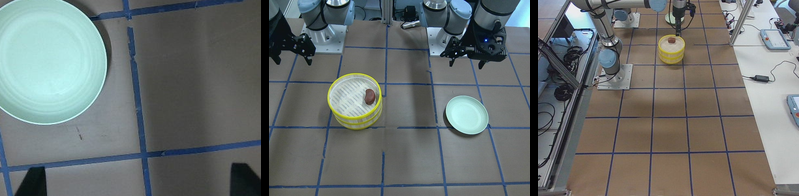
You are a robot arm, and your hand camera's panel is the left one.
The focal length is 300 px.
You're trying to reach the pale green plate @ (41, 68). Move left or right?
left

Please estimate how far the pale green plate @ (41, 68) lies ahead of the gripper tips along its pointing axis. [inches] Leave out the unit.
12.9

